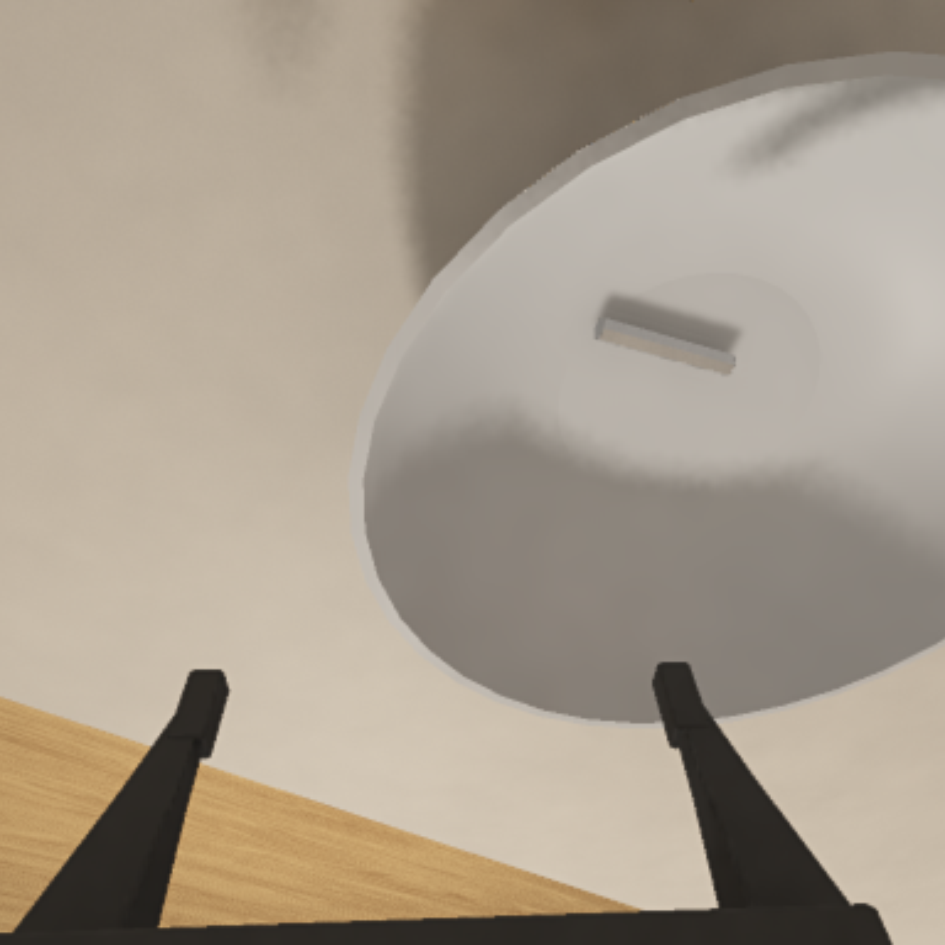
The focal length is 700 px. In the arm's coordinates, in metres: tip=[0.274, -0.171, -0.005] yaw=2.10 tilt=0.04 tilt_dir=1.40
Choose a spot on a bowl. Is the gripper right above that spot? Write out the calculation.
Bowl: pixel (793, 468)
Where the gripper would land: (437, 500)
Offset right in the picture ≈ 0.106 m
Offset up in the picture ≈ -0.007 m (as if seen from straight overhead; perspective puts the point's pixel above the landing spot)
Picture right, in the arm's axes = (cos(yaw), sin(yaw)) = (cos(2.10), sin(2.10)) = (-0.505, 0.863)
Picture up, in the arm's axes = (-sin(yaw), cos(yaw)) = (-0.863, -0.505)
Move = offset right × picture right + offset up × picture up = 0.106 × (-0.505, 0.863) + (-0.007) × (-0.863, -0.505) = (-0.047, 0.095) m
Target = tip + move = (0.274, -0.171) + (-0.047, 0.095) = (0.227, -0.076) m
Distance to move = √((-0.047)² + 0.095²) = 0.106 m
Lined up (within 0.02 m)? 0.106 ≥ 0.02, so no
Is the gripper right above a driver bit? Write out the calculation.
Driver bit: pixel (663, 345)
Where the gripper would land: (437, 500)
Offset right in the picture ≈ 0.056 m
Offset up in the picture ≈ 0.037 m
Picture right, in the arm's axes = (cos(yaw), sin(yaw)) = (cos(2.10), sin(2.10)) = (-0.505, 0.863)
Picture up, in the arm's axes = (-sin(yaw), cos(yaw)) = (-0.863, -0.505)
Move = offset right × picture right + offset up × picture up = 0.056 × (-0.505, 0.863) + 0.037 × (-0.863, -0.505) = (-0.060, 0.030) m
Target = tip + move = (0.274, -0.171) + (-0.060, 0.030) = (0.214, -0.141) m
Distance to move = √((-0.060)² + 0.030²) = 0.067 m
Lined up (within 0.02 m)? 0.067 ≥ 0.02, so no
